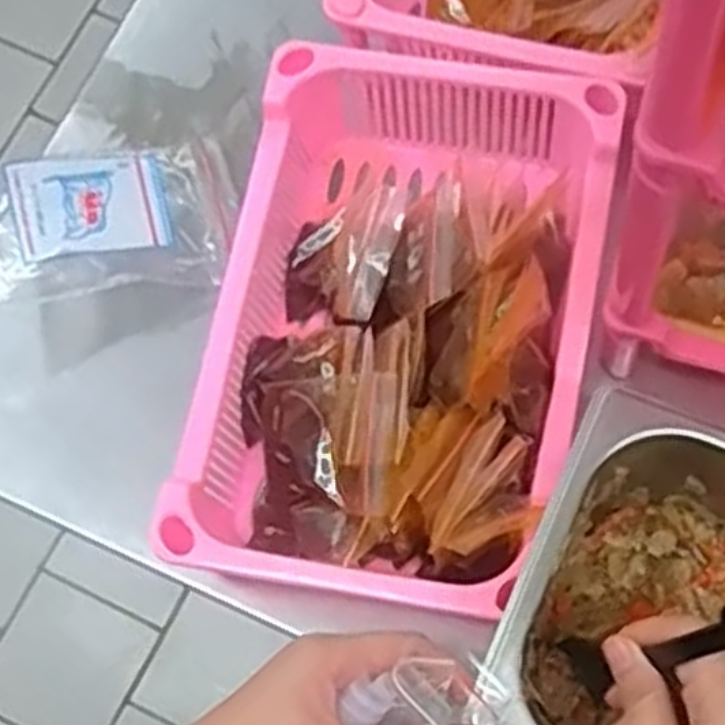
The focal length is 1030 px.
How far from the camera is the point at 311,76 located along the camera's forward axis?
2.040ft

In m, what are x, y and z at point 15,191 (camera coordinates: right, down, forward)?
(-0.192, -0.089, 0.620)

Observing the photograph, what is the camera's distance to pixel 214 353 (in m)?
0.56

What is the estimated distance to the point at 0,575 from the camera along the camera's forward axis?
57.82 inches

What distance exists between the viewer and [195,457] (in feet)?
1.78

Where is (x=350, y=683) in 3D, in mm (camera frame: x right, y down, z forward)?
(-5, 134, 411)

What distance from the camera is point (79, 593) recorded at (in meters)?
1.47

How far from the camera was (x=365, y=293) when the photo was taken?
21.61 inches

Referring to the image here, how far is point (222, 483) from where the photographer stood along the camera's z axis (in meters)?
0.57

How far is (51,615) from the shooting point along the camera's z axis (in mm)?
1456

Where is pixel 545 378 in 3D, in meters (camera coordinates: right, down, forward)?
(0.096, 0.011, 0.534)

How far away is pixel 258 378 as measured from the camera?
0.58m
